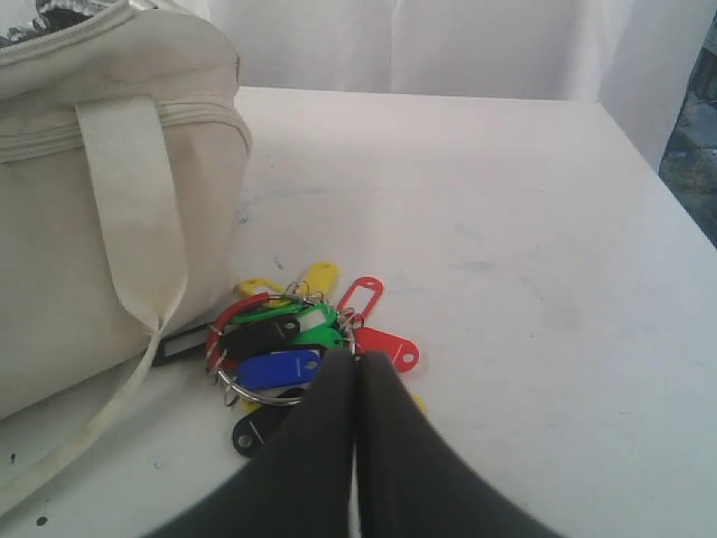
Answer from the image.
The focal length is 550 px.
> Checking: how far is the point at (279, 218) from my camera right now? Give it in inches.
19.1 in.
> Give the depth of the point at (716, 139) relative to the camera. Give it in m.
I'd estimate 2.400 m.
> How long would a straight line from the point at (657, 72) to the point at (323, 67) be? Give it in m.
It comes to 0.448 m.
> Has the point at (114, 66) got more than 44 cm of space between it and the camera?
no
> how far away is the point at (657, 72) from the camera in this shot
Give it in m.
0.735 m.
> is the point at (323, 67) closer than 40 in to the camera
yes
